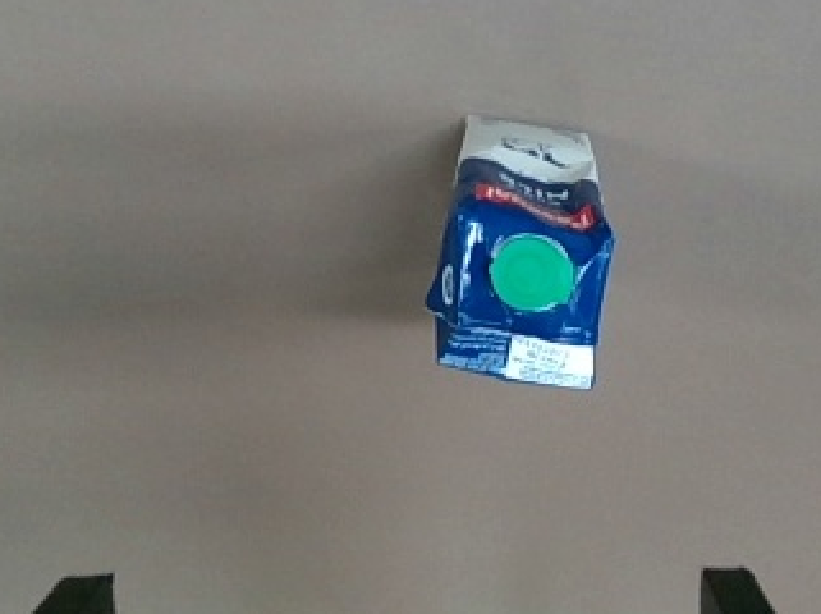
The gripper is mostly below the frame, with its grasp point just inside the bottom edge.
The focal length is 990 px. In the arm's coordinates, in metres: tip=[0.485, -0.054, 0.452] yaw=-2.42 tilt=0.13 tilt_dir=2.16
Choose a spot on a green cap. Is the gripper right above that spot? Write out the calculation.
Green cap: pixel (533, 275)
Going straight down, the gripper lands at: (453, 205)
Gap right in the picture ≈ 0.033 m
Gap up in the picture ≈ -0.023 m
Picture right, in the arm's axes = (cos(yaw), sin(yaw)) = (cos(-2.42), sin(-2.42)) = (-0.751, -0.661)
Picture up, in the arm's axes = (-sin(yaw), cos(yaw)) = (0.661, -0.751)
Move = gap right * picture right + gap up * picture up = 0.033 * (-0.751, -0.661) + (-0.023) * (0.661, -0.751) = (-0.040, -0.005) m
Goal = tip + move = (0.485, -0.054) + (-0.040, -0.005) = (0.445, -0.059) m
Distance to move = sqrt((-0.040)^2 + (-0.005)^2) = 0.040 m
Lined up (within 0.02 m)? 0.040 >= 0.02, so no
